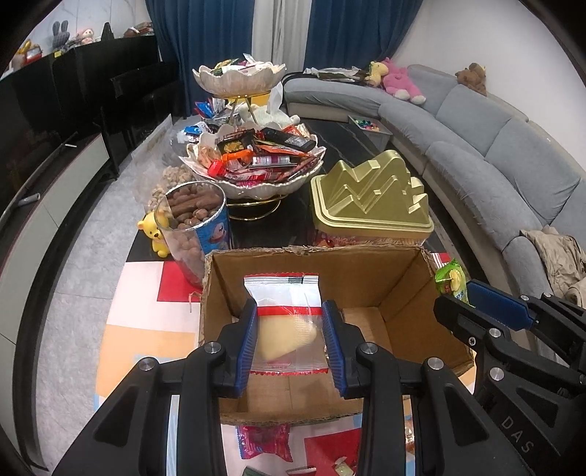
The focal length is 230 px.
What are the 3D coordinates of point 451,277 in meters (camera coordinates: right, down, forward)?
(0.092, 0.016, 0.104)

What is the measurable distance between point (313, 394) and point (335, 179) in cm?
28.9

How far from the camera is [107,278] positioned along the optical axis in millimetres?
749

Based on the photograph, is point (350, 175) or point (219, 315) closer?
point (219, 315)

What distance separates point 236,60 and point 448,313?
0.530m

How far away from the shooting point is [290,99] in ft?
4.751

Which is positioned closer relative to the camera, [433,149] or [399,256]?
[399,256]

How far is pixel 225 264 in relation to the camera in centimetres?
20.9

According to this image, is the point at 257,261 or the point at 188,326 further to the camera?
the point at 188,326

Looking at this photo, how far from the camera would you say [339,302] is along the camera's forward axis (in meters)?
0.297

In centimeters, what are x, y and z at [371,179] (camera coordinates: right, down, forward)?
(11.4, -9.8, 29.2)

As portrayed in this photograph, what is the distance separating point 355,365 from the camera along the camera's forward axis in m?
0.071

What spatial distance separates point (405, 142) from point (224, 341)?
61.37 inches

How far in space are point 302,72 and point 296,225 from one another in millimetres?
2013

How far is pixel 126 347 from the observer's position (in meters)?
0.256

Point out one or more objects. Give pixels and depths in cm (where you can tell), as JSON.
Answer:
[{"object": "clear packet", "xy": [283, 311]}, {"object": "colourful mat", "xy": [146, 292], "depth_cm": 31.9}, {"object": "open cardboard box", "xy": [357, 281], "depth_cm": 25.7}]

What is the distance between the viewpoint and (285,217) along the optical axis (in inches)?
17.77

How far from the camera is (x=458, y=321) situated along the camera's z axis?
3.48 inches
